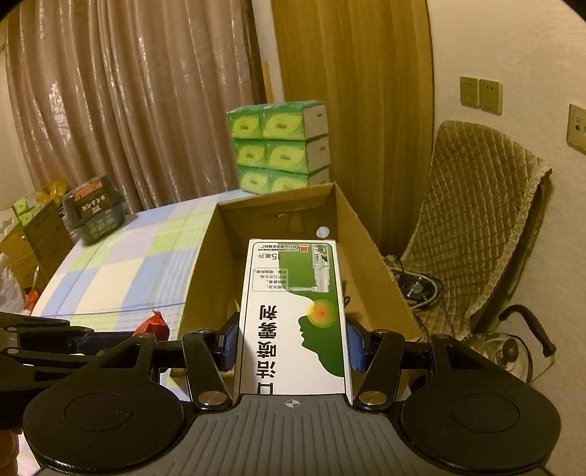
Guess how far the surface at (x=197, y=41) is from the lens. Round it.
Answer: Its depth is about 112 cm.
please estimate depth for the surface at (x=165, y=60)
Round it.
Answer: That's 116 cm.
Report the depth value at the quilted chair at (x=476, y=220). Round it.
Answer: I'd say 59 cm.
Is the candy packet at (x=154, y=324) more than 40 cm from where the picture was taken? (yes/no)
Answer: no
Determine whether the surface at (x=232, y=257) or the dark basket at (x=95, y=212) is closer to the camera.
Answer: That would be the surface at (x=232, y=257).
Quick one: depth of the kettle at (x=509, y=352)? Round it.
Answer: About 37 cm.
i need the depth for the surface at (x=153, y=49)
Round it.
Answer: 109 cm.
